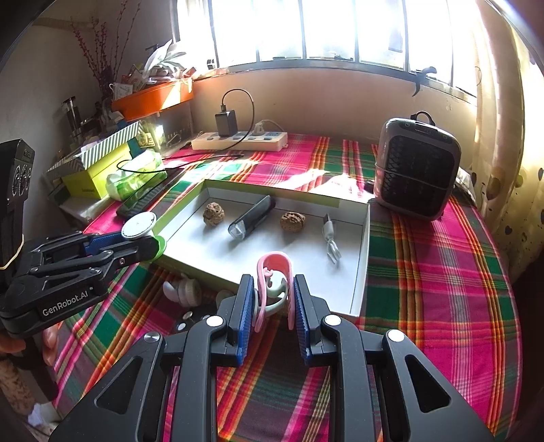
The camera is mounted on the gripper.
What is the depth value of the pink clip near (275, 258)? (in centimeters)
12.8
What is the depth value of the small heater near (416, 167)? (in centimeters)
20.9
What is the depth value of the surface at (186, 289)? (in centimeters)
17.8
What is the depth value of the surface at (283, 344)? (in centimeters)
16.0
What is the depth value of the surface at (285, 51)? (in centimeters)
43.1
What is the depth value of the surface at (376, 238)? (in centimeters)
23.8
